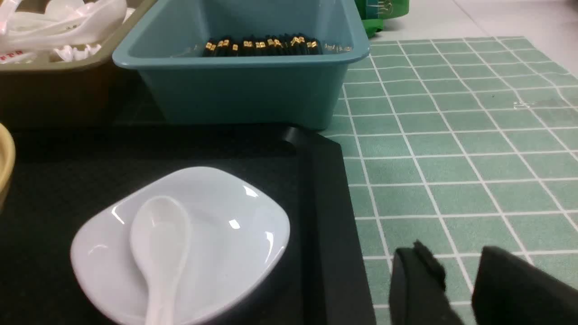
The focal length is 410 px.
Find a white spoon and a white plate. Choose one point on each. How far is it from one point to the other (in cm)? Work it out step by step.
White spoon: pixel (158, 244), depth ≈ 27.7 cm
White plate: pixel (212, 235), depth ≈ 28.1 cm
Offset across the image ≈ 3.6 cm
Depth offset = 28.1 − 27.7 = 0.4 cm
Total distance = √(offset across the image² + depth offset²) = √(3.6² + 0.4²) = 3.6 cm
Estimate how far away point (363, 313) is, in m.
0.219
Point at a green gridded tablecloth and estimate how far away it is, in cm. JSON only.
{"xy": [452, 149], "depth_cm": 36.7}
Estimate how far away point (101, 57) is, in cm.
36.6
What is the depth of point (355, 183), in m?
0.338
